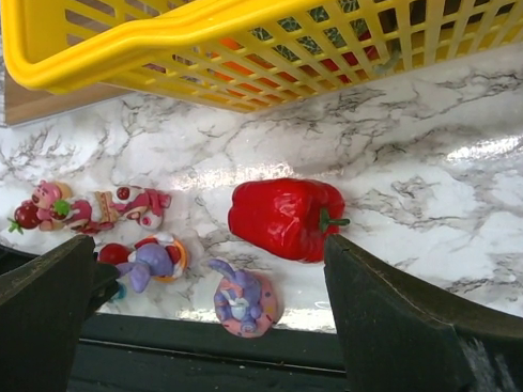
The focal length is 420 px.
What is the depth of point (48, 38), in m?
0.229
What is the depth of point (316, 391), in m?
0.373
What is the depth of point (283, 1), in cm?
14.7
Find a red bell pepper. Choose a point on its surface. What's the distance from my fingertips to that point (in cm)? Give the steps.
Where the fingertips would meet: pixel (206, 244), depth ≈ 14.9 cm
Red bell pepper: pixel (287, 216), depth ≈ 32.2 cm
Ahead = object depth − fingertip depth = 32.2 − 14.9 = 17.3 cm
Right of the fingertips ≈ 5.4 cm
Down from the fingertips ≈ 0.1 cm
Straight-line distance = √(ahead² + right² + down²) = √(17.3² + 5.4² + 0.1²) = 18.1 cm
